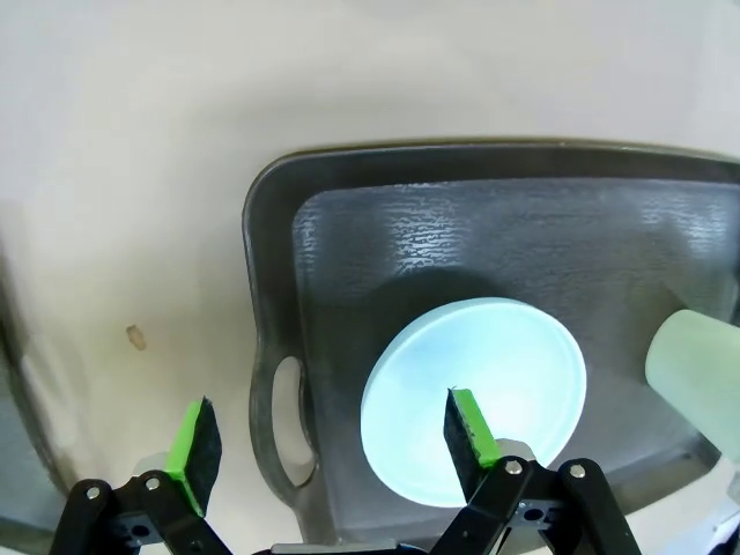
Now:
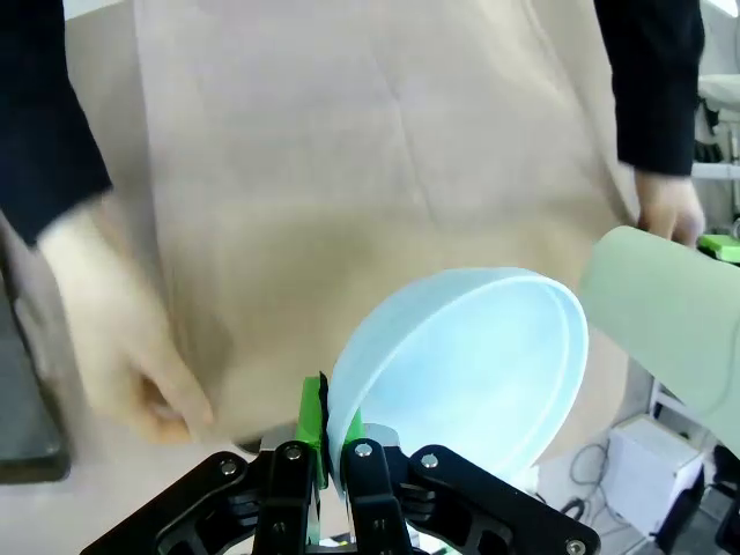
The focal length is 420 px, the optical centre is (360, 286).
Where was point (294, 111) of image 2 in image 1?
[473, 130]
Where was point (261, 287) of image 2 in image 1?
hidden
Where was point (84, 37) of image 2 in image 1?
out of view
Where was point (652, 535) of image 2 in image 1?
out of view
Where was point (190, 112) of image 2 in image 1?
[300, 107]
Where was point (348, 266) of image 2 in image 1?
hidden
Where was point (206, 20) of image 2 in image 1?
out of view
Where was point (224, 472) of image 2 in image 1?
on the gripper
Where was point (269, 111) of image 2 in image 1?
[435, 123]
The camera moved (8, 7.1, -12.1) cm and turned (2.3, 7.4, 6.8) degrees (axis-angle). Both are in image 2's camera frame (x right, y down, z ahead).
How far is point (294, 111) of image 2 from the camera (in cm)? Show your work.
Match in image 1: (473, 130)
Lens distortion: too large to triangulate
Depth ≈ 33.4 cm
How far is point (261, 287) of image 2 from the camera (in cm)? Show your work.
Match in image 1: hidden, so can't triangulate
Depth ≈ 34.9 cm
